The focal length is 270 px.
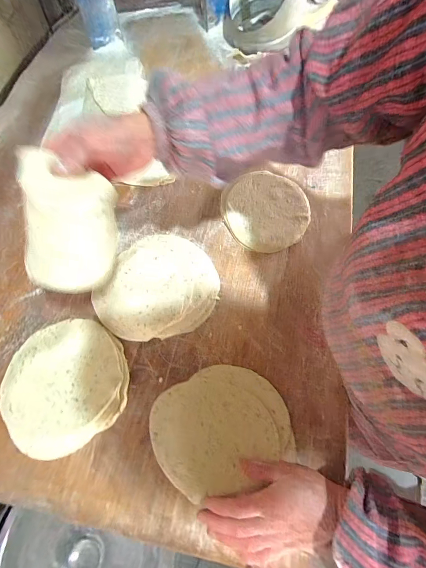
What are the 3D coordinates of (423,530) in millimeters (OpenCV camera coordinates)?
(190, 223, 243)

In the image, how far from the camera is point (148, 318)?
404 millimetres

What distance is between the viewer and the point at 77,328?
1.336ft

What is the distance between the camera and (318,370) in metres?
0.391

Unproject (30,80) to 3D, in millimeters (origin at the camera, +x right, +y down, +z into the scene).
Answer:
(-456, -507, 671)

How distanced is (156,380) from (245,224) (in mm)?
295

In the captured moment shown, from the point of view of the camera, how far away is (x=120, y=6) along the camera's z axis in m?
0.797

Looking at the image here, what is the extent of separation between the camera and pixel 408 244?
191 millimetres

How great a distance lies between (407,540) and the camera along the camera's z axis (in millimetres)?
244

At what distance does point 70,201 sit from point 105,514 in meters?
0.371

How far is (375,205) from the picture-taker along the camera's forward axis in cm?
21.6

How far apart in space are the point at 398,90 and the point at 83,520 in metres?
0.526

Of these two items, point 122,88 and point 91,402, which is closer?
point 91,402

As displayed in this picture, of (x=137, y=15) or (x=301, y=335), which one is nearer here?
(x=301, y=335)

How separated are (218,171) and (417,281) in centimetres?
25.8

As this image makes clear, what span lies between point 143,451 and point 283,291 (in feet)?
1.001

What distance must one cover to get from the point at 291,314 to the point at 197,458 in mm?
241

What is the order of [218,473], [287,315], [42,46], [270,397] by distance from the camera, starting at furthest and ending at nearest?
[42,46], [287,315], [270,397], [218,473]

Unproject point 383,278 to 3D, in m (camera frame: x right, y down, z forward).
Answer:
(0.132, -0.004, 0.208)

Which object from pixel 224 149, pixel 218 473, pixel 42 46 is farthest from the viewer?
pixel 42 46

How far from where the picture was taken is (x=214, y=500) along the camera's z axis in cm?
31.6

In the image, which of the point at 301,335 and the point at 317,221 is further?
the point at 317,221

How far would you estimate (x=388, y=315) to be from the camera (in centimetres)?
18.9
